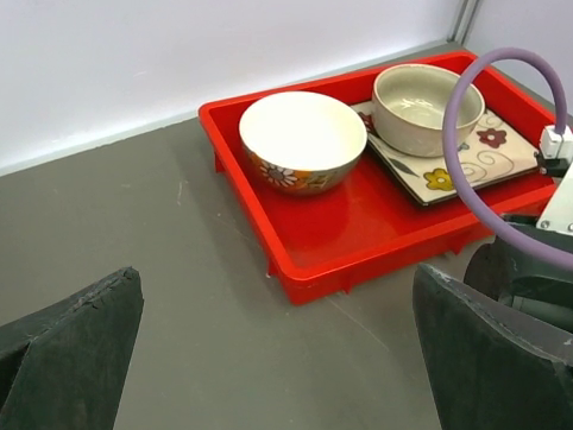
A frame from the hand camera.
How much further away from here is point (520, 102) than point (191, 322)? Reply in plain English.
The difference in camera distance, point (520, 102) minus point (191, 322), is 17.3 centimeters.
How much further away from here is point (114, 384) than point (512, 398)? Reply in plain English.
The difference in camera distance, point (114, 384) minus point (512, 398), is 3.9 centimeters.
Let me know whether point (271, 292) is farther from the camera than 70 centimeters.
No
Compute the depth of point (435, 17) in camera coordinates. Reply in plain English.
Point (435, 17) sits 88.7 centimeters from the camera.
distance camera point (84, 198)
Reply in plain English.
The camera sees point (84, 198) at a depth of 57.6 centimeters.
